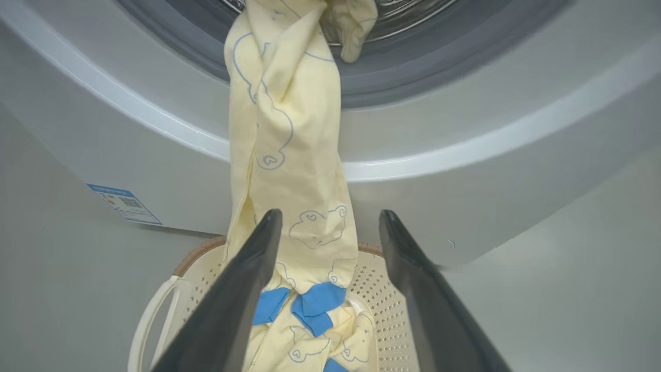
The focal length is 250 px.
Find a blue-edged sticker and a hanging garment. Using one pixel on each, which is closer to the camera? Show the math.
Blue-edged sticker: at (123, 204), depth ≈ 36.4 cm
Hanging garment: at (288, 170), depth ≈ 21.1 cm
Compare the depths: 21.1 < 36.4
Closer to the camera: hanging garment
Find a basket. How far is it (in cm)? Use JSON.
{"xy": [381, 299], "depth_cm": 36.8}
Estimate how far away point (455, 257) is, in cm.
43.0
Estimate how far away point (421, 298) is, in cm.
7.2
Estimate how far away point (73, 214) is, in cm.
43.1
